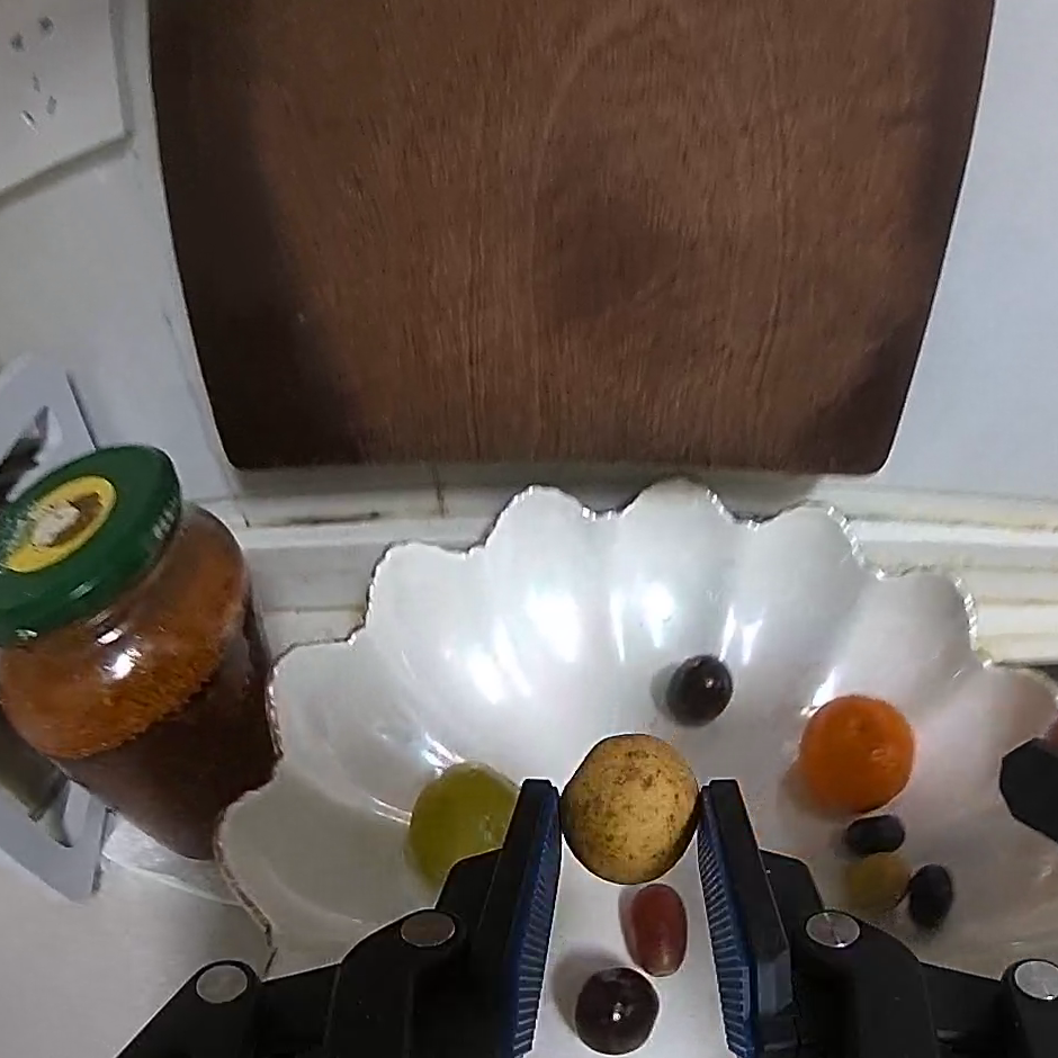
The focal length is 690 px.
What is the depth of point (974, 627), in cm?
25.3
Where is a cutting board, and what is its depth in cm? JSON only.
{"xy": [538, 160], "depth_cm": 17.4}
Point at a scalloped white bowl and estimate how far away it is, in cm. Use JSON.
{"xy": [538, 643], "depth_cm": 28.6}
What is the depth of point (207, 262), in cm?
18.3
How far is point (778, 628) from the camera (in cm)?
29.9
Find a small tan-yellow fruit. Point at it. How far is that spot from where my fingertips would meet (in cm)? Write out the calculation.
Where the fingertips would meet: at (626, 803), depth ≈ 13.1 cm
Small tan-yellow fruit: at (633, 795), depth ≈ 11.2 cm
Ahead = object depth - fingertip depth = 11.2 - 13.1 = -1.9 cm
Right of the fingertips ≈ 0.1 cm
Down from the fingertips ≈ -0.6 cm
Straight-line distance = √(ahead² + right² + down²) = √((-1.9)² + 0.1² + (-0.6)²) = 2.0 cm
